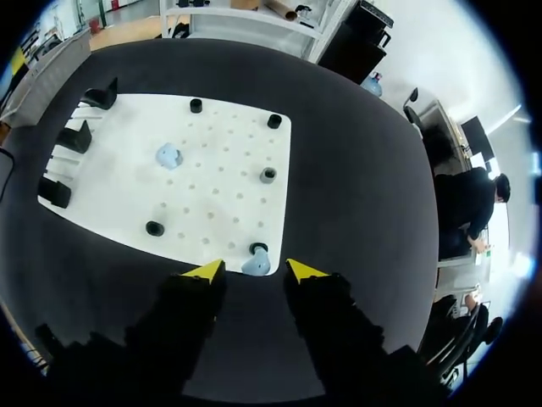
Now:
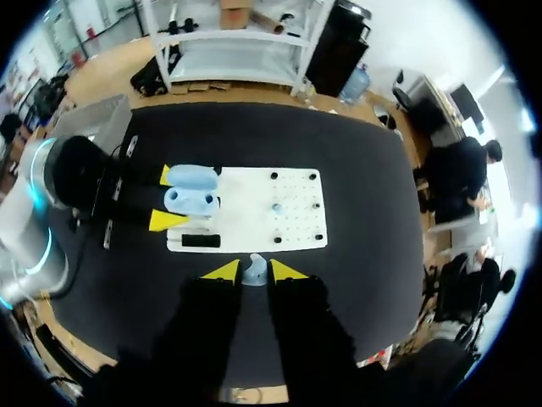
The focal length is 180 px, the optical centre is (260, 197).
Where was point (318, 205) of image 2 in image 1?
[270, 174]
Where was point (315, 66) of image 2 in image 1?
[327, 62]
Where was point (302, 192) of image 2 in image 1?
[246, 146]
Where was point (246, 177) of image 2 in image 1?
[152, 107]
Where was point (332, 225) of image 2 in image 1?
[299, 227]
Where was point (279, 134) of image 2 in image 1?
[238, 66]
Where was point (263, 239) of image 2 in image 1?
[135, 218]
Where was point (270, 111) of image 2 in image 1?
[237, 46]
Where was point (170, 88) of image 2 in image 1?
hidden
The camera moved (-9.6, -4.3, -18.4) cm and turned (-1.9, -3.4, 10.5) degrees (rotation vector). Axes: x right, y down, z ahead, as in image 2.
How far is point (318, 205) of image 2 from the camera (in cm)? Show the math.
In image 1: (270, 174)
Lens distortion: small
Corrected for the turn = (270, 174) rotated by (1.9, 3.4, -10.5) degrees = (276, 165)
Parallax in x = 276 - 318 = -42 px
Pixels from centre = 276 - 260 = 16 px
Depth = (focal length * move right - pixels from centre * move ahead) / parallax = (180 * (-9.6) - 16 * (-18.4)) / (-42) = (-1728 - (-294.4)) / (-42) = -1433.6 / (-42) = 34.1 cm
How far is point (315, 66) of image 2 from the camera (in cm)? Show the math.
In image 1: (327, 62)
Lens distortion: too large to triangulate
Estimated depth ≈ 118.5 cm
